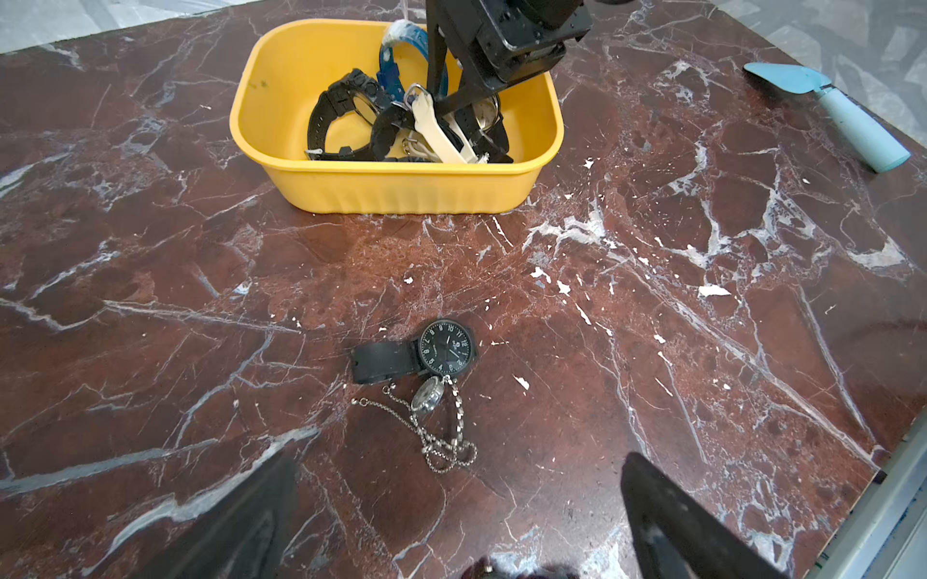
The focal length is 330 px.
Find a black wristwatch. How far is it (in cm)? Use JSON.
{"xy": [442, 352], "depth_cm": 22.7}
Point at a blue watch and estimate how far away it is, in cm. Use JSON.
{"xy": [403, 31], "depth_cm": 26.9}
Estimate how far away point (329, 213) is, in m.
0.272
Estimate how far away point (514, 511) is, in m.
0.200
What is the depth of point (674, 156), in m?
0.349
